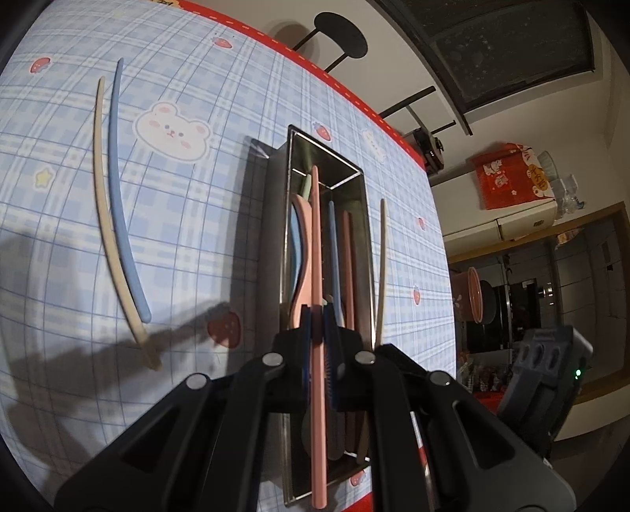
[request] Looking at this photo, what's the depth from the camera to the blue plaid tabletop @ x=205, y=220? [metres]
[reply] 0.155
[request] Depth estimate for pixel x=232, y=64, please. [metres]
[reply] 0.202
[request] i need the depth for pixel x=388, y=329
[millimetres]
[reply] 275
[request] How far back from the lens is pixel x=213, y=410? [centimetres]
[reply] 6.0
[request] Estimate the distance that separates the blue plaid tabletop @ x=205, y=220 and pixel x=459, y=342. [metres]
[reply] 3.608
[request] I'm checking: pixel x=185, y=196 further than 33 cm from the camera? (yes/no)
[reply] No
